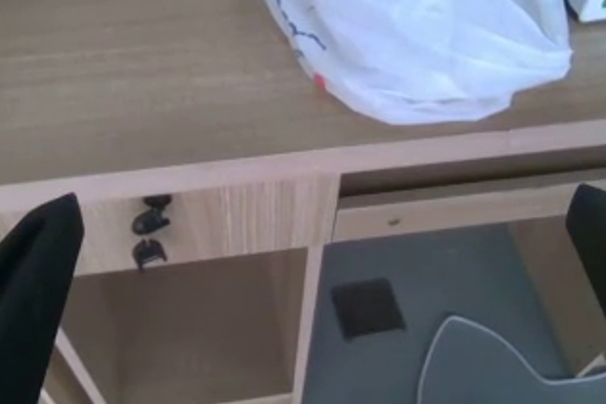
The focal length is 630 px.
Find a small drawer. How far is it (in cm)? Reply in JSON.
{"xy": [252, 218], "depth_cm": 52.6}
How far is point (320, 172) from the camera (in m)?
0.462
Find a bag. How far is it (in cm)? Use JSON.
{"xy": [428, 35], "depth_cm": 41.1}
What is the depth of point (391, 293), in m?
1.163
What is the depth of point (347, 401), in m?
1.060
